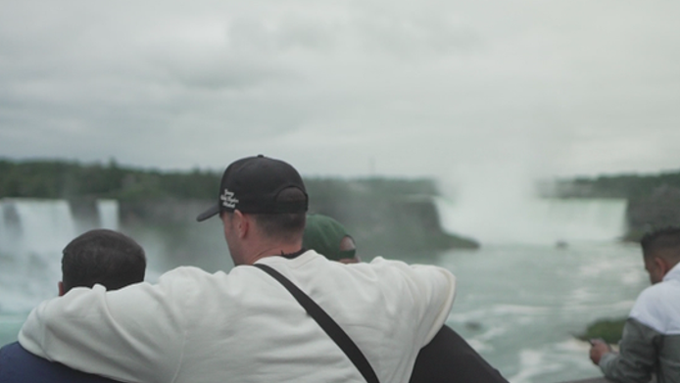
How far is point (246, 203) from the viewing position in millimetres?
1906

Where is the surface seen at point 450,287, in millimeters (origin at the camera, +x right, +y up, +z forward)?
(326, -288, 2009)

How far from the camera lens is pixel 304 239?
2471 millimetres

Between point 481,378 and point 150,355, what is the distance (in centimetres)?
100

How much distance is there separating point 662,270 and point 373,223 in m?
26.9

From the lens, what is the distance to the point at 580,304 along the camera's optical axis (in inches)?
1831

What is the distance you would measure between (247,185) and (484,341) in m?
39.8

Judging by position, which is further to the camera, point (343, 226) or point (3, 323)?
point (3, 323)

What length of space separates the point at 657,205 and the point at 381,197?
43.5 ft

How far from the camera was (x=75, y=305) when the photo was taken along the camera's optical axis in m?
1.52

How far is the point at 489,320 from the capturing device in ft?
150

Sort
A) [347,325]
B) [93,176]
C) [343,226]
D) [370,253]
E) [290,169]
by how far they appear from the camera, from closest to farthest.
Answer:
[347,325] < [290,169] < [343,226] < [370,253] < [93,176]

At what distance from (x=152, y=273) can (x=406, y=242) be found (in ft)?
69.1

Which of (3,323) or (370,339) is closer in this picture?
(370,339)

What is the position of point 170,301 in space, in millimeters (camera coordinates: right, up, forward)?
(-394, -256, 1508)

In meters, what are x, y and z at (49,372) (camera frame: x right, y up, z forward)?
(-0.74, -0.46, 1.62)

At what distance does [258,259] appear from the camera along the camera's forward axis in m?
1.89

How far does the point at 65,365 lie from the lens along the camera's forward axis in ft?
5.31

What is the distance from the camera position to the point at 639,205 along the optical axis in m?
17.8

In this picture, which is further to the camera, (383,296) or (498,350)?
(498,350)

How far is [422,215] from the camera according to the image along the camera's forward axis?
40.1 meters

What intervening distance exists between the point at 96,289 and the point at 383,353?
73 centimetres

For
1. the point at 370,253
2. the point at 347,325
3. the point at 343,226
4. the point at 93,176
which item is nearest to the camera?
the point at 347,325
